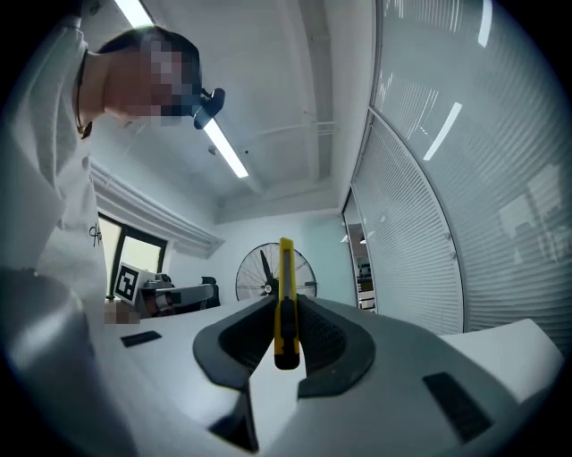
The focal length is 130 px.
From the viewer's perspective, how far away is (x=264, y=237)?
2.86 metres

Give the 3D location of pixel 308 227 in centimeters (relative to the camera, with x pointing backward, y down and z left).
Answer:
(-274.2, -4.7, -43.9)

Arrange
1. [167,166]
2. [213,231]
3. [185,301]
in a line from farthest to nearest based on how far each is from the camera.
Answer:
1. [213,231]
2. [167,166]
3. [185,301]

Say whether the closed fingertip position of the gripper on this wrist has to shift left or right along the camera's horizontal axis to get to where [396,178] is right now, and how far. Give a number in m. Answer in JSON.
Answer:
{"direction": "right", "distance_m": 0.834}

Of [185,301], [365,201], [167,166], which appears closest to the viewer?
[185,301]

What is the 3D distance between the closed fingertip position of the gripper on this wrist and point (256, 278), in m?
1.20

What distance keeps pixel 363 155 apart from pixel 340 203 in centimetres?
140.6

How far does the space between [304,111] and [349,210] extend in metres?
1.87

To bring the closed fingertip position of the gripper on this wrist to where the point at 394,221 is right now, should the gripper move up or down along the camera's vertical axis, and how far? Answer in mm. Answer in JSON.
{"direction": "up", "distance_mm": 116}

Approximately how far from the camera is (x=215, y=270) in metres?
2.82

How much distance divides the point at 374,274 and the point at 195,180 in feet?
12.54

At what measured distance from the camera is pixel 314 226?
2.72m

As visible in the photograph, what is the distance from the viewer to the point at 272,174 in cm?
308.6

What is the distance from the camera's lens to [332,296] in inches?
85.79

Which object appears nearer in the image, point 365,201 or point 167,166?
point 365,201

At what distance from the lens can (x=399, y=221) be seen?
2.867ft

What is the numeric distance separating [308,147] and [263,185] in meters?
1.53

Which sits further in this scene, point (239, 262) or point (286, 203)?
point (286, 203)

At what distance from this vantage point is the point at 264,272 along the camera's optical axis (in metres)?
1.19

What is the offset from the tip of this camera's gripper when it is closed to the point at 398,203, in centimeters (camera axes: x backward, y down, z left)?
(-75.1, -25.0, -85.7)

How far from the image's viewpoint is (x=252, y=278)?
120.7 centimetres

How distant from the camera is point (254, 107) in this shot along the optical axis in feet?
5.43

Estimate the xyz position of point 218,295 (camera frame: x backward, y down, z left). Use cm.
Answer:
(-236.5, 132.8, 137.3)

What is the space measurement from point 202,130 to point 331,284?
3554 mm

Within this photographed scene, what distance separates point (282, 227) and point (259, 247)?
65.06 inches

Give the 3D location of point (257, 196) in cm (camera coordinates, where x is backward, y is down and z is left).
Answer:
(-337.2, -84.2, 76.0)

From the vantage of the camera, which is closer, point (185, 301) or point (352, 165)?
point (185, 301)
